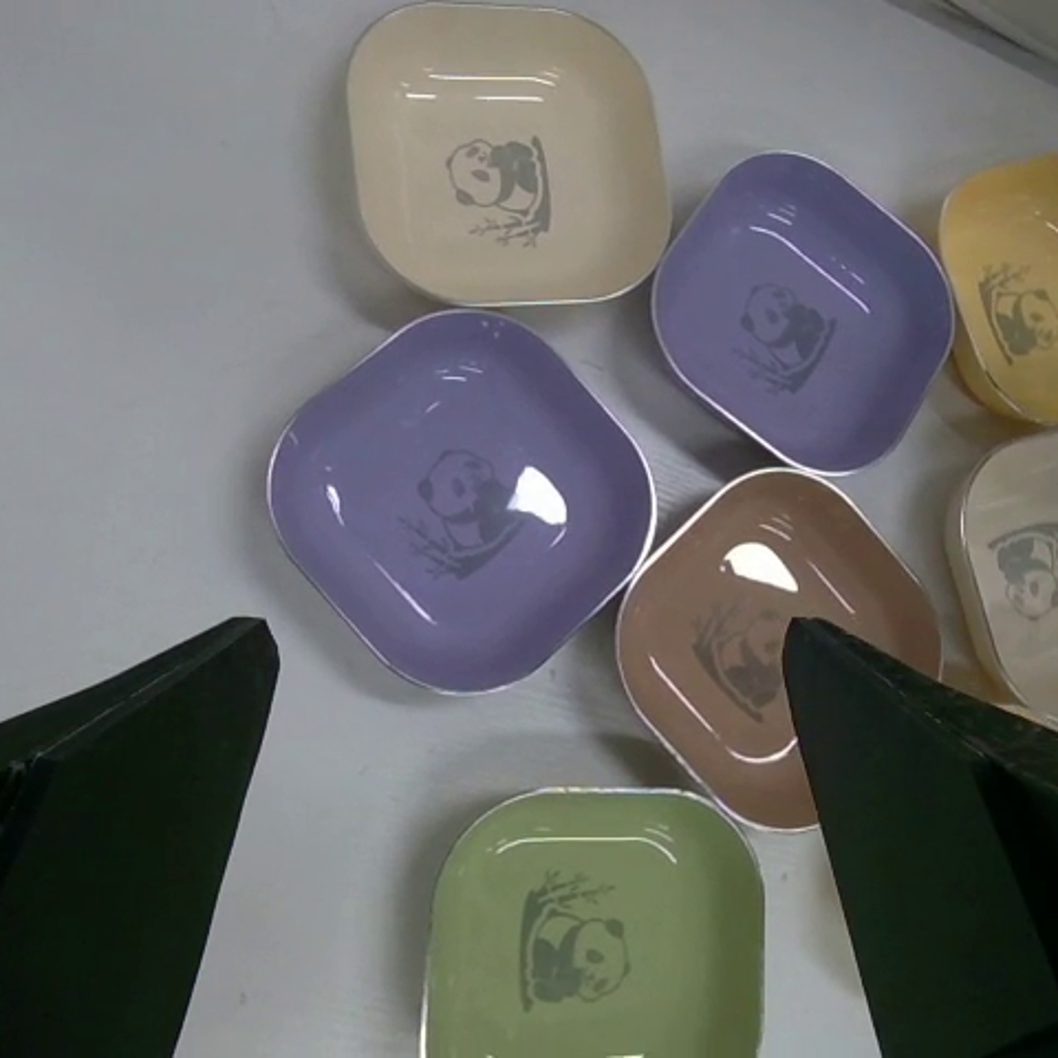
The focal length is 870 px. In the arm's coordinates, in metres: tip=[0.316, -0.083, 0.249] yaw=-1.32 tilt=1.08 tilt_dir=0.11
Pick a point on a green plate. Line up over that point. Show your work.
Green plate: pixel (600, 913)
Going straight down, the gripper lands at: (417, 668)
Gap right in the picture ~ 0.085 m
Gap up in the picture ~ -0.107 m
Picture right, in the arm's axes = (cos(yaw), sin(yaw)) = (cos(-1.32), sin(-1.32)) = (0.248, -0.969)
Picture up, in the arm's axes = (-sin(yaw), cos(yaw)) = (0.969, 0.248)
Move = gap right * picture right + gap up * picture up = 0.085 * (0.248, -0.969) + (-0.107) * (0.969, 0.248) = (-0.083, -0.109) m
New position = tip + move = (0.316, -0.083) + (-0.083, -0.109) = (0.233, -0.192) m
Distance to move = sqrt((-0.083)**2 + (-0.109)**2) = 0.137 m
Lined up to begin with (within 0.02 m)? 0.137 >= 0.02, so no
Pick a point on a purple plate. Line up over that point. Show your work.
Purple plate: pixel (461, 497)
Going straight down, the gripper lands at: (417, 668)
Gap right in the picture ~ 0.020 m
Gap up in the picture ~ 0.077 m
Picture right, in the arm's axes = (cos(yaw), sin(yaw)) = (cos(-1.32), sin(-1.32)) = (0.248, -0.969)
Picture up, in the arm's axes = (-sin(yaw), cos(yaw)) = (0.969, 0.248)
Move = gap right * picture right + gap up * picture up = 0.020 * (0.248, -0.969) + 0.077 * (0.969, 0.248) = (0.080, 0.000) m
New position = tip + move = (0.316, -0.083) + (0.080, 0.000) = (0.396, -0.083) m
Distance to move = sqrt(0.080**2 + 0.000**2) = 0.080 m
Lined up to begin with (within 0.02 m)? 0.080 >= 0.02, so no
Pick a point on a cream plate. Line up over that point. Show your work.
Cream plate: pixel (505, 144)
Going straight down, the gripper lands at: (417, 668)
Gap right in the picture ~ 0.037 m
Gap up in the picture ~ 0.252 m
Picture right, in the arm's axes = (cos(yaw), sin(yaw)) = (cos(-1.32), sin(-1.32)) = (0.248, -0.969)
Picture up, in the arm's axes = (-sin(yaw), cos(yaw)) = (0.969, 0.248)
Move = gap right * picture right + gap up * picture up = 0.037 * (0.248, -0.969) + 0.252 * (0.969, 0.248) = (0.253, 0.027) m
New position = tip + move = (0.316, -0.083) + (0.253, 0.027) = (0.569, -0.056) m
Distance to move = sqrt(0.253**2 + 0.027**2) = 0.254 m
Lined up to begin with (within 0.02 m)? 0.254 >= 0.02, so no
